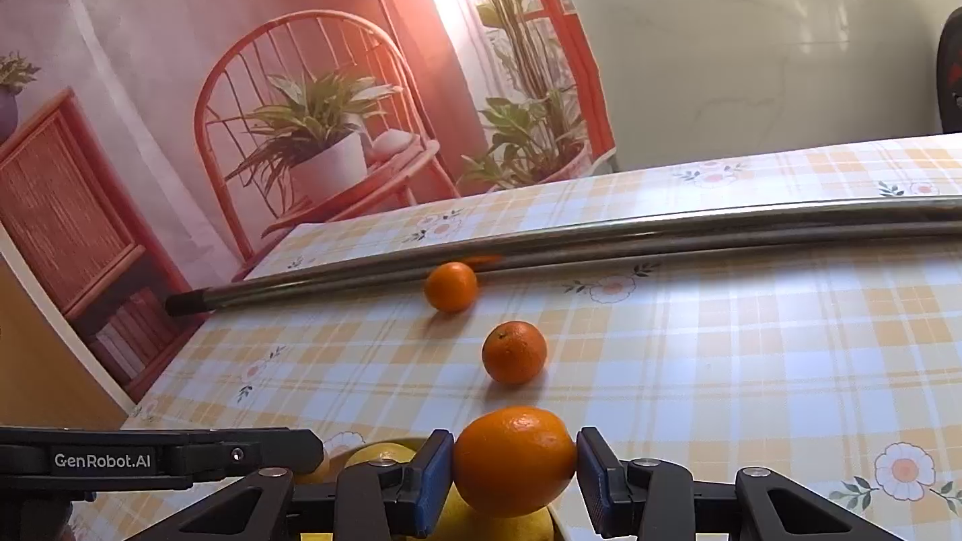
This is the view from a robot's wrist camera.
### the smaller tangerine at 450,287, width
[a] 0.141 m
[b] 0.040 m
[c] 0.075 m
b

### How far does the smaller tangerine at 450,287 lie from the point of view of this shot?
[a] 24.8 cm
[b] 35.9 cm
b

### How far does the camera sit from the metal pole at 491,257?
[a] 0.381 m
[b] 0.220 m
a

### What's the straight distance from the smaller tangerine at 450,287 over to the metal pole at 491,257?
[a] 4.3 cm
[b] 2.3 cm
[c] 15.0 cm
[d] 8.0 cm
a

